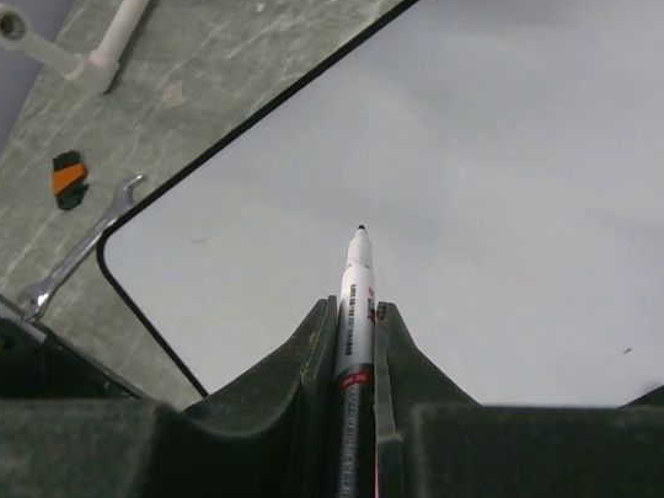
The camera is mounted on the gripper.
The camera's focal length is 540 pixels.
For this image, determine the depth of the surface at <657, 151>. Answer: approximately 297 mm
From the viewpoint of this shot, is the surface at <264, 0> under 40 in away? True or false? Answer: true
